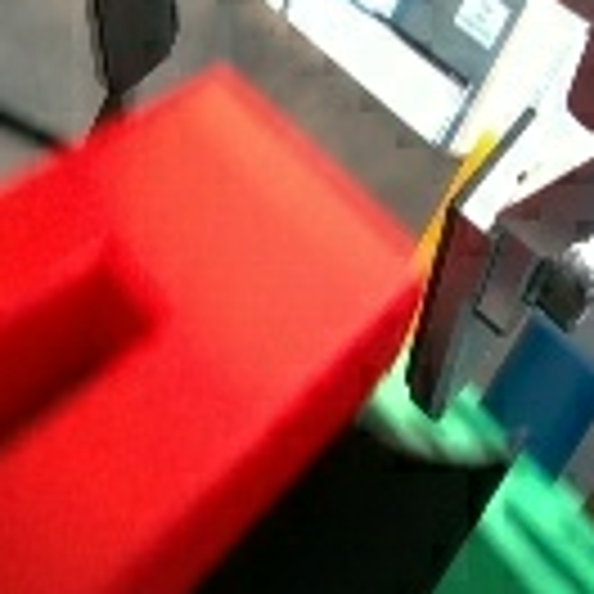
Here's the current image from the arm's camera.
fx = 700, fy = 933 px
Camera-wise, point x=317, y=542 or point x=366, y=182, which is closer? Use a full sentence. Between point x=366, y=182 and point x=317, y=542, the nearer to the camera turns out to be point x=317, y=542.
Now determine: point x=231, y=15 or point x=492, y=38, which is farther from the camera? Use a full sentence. Of point x=231, y=15 and point x=492, y=38, the camera is farther from point x=492, y=38.
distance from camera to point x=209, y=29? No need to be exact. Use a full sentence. Point x=209, y=29 is at a depth of 24 inches.
